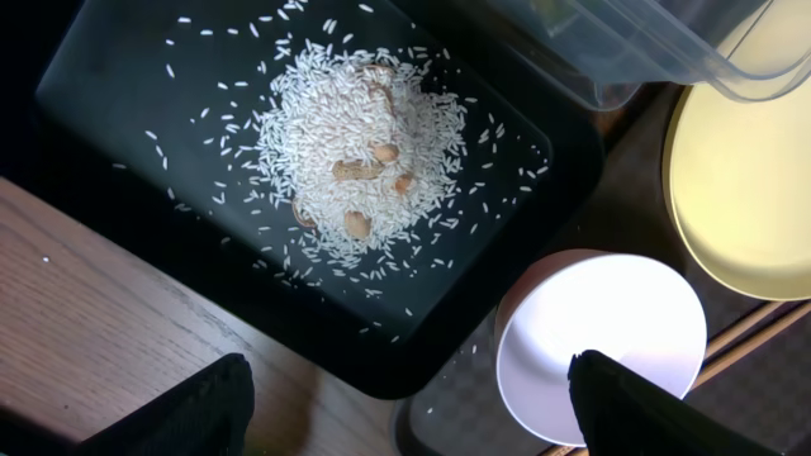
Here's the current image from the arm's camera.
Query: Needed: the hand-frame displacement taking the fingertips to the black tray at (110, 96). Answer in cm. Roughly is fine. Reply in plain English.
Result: The move is 16 cm left, 4 cm up and 15 cm forward.
